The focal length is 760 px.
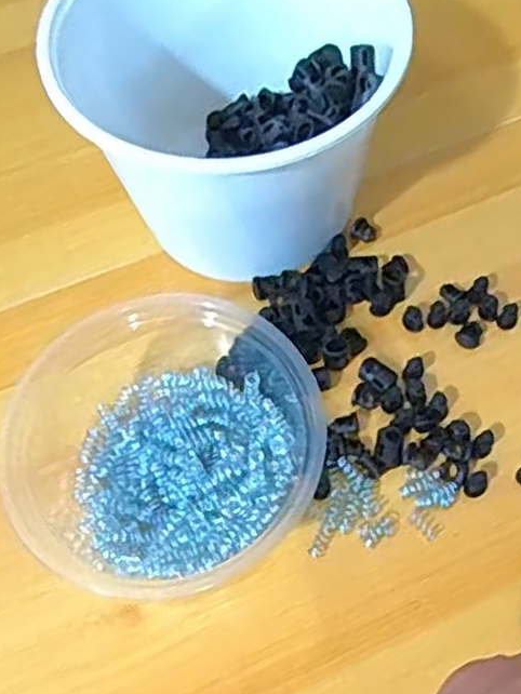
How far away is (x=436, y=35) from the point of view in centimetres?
50.4

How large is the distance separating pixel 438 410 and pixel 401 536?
0.066 metres

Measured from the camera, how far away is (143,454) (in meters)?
0.353

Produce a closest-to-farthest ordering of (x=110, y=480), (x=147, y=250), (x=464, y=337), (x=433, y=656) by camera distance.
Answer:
(x=433, y=656) < (x=110, y=480) < (x=464, y=337) < (x=147, y=250)

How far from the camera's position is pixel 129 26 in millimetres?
407

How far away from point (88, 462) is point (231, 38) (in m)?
0.243

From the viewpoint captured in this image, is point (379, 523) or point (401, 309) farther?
point (401, 309)

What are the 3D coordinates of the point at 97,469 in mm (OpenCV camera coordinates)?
(-75, 57, 354)

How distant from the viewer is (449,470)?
0.352 m

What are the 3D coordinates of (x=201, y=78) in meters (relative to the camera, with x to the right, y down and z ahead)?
(-0.033, -0.153, 0.454)

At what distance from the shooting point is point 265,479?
1.081ft

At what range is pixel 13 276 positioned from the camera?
45.4 centimetres

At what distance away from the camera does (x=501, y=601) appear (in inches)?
12.79

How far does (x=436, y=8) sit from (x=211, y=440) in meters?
0.344

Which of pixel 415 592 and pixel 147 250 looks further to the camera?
pixel 147 250

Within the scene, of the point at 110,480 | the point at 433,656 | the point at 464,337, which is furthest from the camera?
the point at 464,337

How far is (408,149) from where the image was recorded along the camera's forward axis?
18.25 inches

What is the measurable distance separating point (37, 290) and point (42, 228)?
42 mm

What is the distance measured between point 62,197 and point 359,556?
0.286m

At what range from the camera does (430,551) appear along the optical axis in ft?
1.108

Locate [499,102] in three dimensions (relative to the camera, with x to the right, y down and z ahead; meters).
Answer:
(0.148, -0.151, 0.472)

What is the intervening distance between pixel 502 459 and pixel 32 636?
0.761ft
